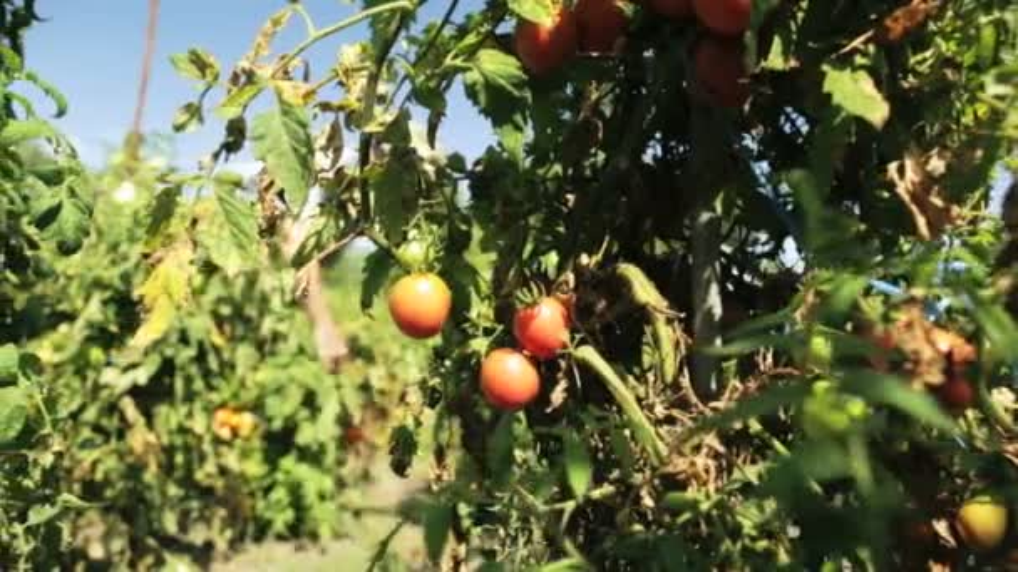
length of the tomato stem near (625, 403)	0.4 feet
the red tomato near (720, 72) maximum length	0.2 feet
length of the green leaf near (285, 149)	0.3 feet
the red tomato near (720, 72) depth from viewpoint	4.8 feet
